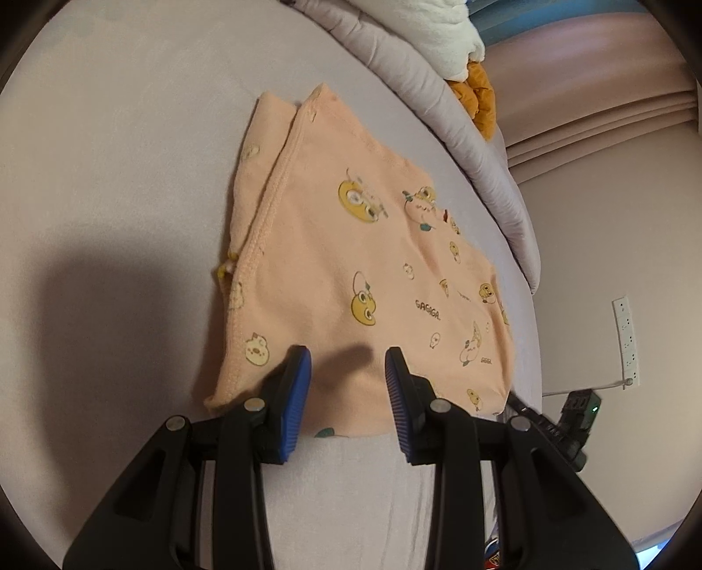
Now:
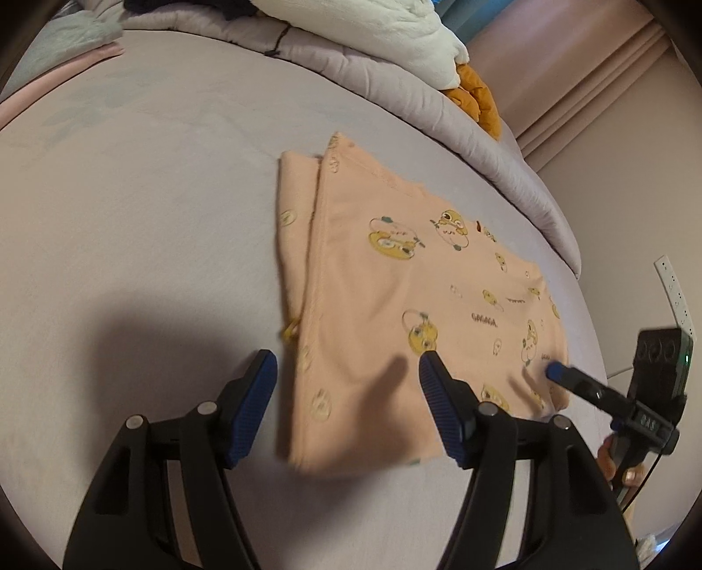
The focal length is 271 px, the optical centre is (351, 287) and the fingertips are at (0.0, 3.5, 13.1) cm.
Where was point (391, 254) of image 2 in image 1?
[354, 212]
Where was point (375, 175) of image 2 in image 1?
[354, 134]
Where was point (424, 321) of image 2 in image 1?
[366, 291]
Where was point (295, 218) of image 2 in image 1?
[257, 153]
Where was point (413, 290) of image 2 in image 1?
[366, 256]
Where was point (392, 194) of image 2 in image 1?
[368, 156]
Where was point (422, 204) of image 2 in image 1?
[399, 174]
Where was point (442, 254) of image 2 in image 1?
[405, 229]
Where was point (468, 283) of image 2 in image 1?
[424, 266]
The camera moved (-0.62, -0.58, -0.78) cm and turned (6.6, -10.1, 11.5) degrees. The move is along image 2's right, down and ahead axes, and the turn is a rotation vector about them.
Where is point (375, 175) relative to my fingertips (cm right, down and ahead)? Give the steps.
In image 1: (354, 134)
Lens distortion: too large to triangulate
Depth ≈ 20.5 cm
Right of the camera ≈ 1.9 cm
Down from the camera ≈ -9.1 cm
Offset = (right, down, depth) − fingertips = (1.9, -9.1, 20.5) − (0.0, 3.5, 13.1) = (1.9, -12.6, 7.4) cm
Between the fingers? no
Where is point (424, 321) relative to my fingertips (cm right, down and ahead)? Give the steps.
In image 1: (366, 291)
Lens distortion: small
Without the rotation = (366, 291) rotated by (-6.6, 10.1, -11.5) degrees = (419, 315)
Parallax in y = 315 − 321 = -6 px, too small to triangulate
Depth ≈ 15.3 cm
Right of the camera = (x − centre x) × depth / focal length = (424 − 351) × 15.3 / 271 = 4.1 cm
Down from the camera = (y − centre y) × depth / focal length = (321 − 287) × 15.3 / 271 = 1.9 cm
Offset = (right, down, depth) − fingertips = (4.1, 1.9, 15.3) − (0.0, 3.5, 13.1) = (4.1, -1.6, 2.2) cm
Between the fingers? no
